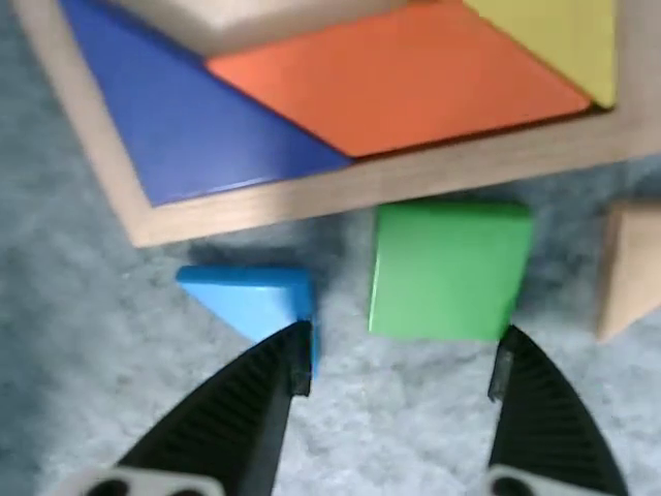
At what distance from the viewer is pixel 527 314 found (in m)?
0.125

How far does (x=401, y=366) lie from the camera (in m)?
0.137

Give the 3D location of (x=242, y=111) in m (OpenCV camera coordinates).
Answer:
(-0.021, -0.029, 0.098)

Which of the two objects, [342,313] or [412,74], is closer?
[412,74]

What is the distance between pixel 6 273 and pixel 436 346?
0.125 metres

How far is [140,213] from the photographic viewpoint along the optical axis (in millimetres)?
113

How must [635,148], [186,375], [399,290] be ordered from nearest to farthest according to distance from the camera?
[635,148], [399,290], [186,375]

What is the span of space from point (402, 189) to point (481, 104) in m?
0.024

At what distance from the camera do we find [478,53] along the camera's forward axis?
0.291ft

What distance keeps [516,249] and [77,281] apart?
0.389ft

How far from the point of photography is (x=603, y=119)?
0.303 feet

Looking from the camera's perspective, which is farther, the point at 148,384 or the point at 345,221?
the point at 148,384

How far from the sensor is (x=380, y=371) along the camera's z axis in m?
0.139

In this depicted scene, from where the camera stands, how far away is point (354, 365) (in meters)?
0.139

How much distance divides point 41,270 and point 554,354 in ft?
0.479

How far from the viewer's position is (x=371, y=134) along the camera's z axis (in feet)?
0.321

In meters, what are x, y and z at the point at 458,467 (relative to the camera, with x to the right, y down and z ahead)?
(0.038, 0.072, 0.153)

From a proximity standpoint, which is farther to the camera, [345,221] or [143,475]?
[345,221]

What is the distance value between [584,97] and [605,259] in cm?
4.2

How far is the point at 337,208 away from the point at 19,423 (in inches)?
5.62

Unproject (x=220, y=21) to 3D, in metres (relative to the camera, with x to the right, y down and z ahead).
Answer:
(-0.025, -0.047, 0.097)

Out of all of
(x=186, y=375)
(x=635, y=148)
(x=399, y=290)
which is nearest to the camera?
(x=635, y=148)

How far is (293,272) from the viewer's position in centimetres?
12.2
